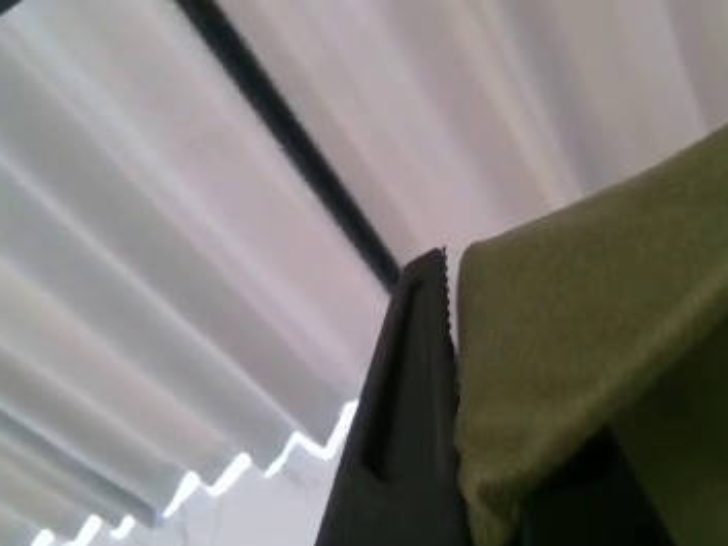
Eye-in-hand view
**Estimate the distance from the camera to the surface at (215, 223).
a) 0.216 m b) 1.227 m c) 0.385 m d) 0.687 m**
b

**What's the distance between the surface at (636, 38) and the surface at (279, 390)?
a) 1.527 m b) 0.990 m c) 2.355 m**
b

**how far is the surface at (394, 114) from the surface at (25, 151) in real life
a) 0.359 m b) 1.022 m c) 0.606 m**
c

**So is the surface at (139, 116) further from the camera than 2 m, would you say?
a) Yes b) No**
b

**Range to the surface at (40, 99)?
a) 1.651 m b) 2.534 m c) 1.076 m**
c

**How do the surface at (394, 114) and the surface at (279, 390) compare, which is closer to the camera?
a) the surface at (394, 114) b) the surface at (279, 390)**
a

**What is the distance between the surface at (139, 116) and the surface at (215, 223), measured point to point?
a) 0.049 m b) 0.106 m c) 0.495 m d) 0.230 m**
d

